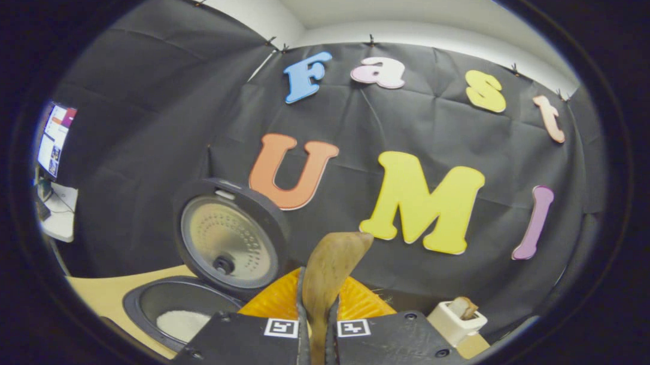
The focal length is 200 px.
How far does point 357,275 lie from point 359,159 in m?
0.424

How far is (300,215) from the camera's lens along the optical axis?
0.642 m

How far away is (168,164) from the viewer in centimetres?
63.6

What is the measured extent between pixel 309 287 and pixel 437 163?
24.14 inches

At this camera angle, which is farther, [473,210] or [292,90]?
[292,90]

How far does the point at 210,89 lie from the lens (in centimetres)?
70.8

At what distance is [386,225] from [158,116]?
1.099 meters

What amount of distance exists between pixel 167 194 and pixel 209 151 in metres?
0.290

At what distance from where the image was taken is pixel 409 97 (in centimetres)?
65.7

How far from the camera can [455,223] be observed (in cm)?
48.8

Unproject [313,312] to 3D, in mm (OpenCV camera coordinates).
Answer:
(-5, 73, 77)

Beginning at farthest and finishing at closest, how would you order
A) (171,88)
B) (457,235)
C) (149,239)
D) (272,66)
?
(272,66)
(171,88)
(149,239)
(457,235)

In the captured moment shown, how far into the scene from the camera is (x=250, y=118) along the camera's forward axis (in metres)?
0.819

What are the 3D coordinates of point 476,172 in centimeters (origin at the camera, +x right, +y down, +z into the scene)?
(49.8, -5.0, 50.3)

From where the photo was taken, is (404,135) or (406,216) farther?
(404,135)

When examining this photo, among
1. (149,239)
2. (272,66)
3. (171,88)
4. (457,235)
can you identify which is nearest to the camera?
(457,235)

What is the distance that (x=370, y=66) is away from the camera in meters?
0.767

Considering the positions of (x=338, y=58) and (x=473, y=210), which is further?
(x=338, y=58)

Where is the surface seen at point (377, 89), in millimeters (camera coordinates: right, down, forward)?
(222, -439, 710)

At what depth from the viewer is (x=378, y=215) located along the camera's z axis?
57.3 centimetres

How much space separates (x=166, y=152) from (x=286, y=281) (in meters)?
0.866

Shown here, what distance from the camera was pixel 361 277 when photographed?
0.529 m
